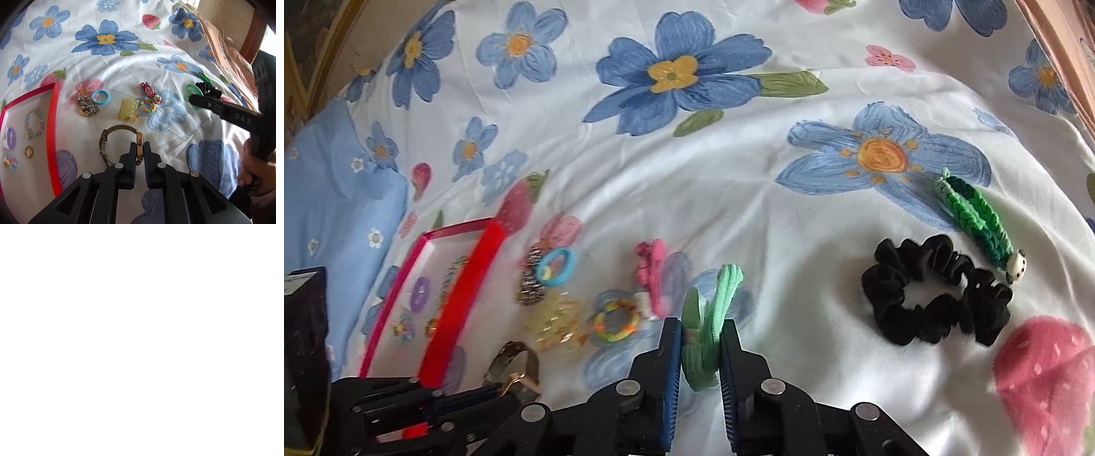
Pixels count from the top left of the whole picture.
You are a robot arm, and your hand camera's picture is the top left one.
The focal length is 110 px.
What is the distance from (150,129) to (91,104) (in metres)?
0.117

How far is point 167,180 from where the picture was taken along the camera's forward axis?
2.47 inches

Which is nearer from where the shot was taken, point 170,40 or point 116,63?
point 116,63

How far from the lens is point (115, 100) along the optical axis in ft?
0.648

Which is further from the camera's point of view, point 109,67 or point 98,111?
point 109,67

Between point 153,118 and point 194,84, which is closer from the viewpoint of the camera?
point 153,118

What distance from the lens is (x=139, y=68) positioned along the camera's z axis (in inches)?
10.00

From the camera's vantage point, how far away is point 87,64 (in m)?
0.245

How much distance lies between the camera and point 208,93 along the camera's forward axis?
233 mm

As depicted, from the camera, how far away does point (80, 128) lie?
15.5 cm

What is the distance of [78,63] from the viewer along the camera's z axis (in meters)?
0.242

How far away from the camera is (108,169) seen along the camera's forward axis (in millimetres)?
74

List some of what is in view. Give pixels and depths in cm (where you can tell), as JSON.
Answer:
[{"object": "rainbow band", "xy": [147, 105]}, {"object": "purple tie", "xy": [10, 139]}, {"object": "beaded bracelet", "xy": [34, 122]}, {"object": "pink clip", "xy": [148, 89], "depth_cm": 20.8}, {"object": "small candy-coloured clip", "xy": [9, 162]}, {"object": "floral bedsheet", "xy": [120, 65], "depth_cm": 25.2}]

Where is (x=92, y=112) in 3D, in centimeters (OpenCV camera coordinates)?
(-8.5, -1.0, 17.7)

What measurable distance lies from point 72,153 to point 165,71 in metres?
0.269

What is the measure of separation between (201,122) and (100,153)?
0.626 feet

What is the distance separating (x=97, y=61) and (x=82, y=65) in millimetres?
46

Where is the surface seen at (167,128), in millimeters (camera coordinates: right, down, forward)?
(47, 17, 178)
